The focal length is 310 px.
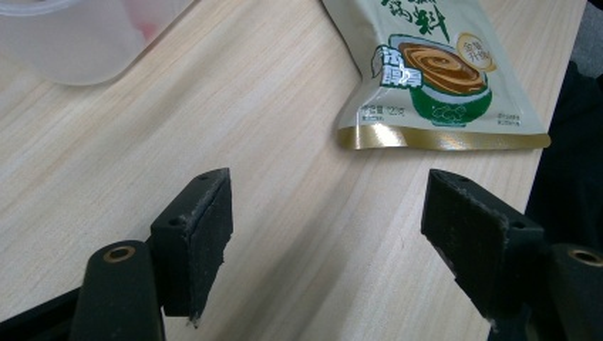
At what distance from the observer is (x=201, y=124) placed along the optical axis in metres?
0.14

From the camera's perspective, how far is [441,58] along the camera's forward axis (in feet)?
0.54

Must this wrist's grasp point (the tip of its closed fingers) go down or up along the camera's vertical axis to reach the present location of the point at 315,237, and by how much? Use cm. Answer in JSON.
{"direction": "down", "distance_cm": 2.2}

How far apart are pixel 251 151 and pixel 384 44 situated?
8.0cm

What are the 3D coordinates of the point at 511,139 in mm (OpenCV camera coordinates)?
(114, -17, 167)

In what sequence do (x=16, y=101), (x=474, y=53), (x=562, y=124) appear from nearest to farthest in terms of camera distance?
(x=16, y=101), (x=474, y=53), (x=562, y=124)

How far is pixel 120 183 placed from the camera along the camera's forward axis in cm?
12.7

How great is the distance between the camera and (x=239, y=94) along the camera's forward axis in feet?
0.50

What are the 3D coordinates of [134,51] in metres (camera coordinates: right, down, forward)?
(-0.074, -0.053, 0.136)

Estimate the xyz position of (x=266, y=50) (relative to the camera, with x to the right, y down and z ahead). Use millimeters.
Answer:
(-19, -64, 164)

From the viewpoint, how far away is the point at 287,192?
0.14m

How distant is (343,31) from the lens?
6.70 inches

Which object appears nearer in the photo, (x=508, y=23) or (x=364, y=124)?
(x=364, y=124)

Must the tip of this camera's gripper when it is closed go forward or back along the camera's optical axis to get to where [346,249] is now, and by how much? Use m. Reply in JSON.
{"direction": "forward", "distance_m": 0.023}

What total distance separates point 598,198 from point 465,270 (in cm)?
21.3

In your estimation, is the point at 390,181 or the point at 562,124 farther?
the point at 562,124

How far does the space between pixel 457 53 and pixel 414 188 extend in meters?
0.09

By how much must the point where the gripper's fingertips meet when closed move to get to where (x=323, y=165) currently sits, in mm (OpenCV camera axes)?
(1, -10, 34)

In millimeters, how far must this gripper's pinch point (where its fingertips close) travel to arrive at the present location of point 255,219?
38

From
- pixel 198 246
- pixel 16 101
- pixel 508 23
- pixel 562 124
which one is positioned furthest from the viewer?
pixel 562 124

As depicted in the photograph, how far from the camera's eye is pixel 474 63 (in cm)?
17.7

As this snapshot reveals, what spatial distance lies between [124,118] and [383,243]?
129 millimetres

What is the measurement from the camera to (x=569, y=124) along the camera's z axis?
257 millimetres

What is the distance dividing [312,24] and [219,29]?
0.170ft

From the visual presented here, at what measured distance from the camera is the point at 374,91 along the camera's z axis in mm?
142

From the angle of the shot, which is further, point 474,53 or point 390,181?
point 474,53

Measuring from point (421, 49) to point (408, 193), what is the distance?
79 mm
